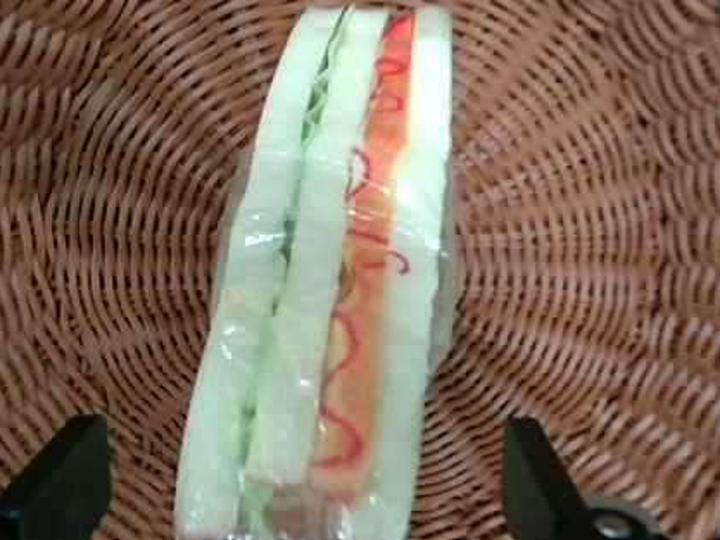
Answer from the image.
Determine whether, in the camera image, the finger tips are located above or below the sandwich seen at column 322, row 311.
below
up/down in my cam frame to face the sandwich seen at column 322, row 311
up
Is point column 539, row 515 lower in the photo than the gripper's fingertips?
yes
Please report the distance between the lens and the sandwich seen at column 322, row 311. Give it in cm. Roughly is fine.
15
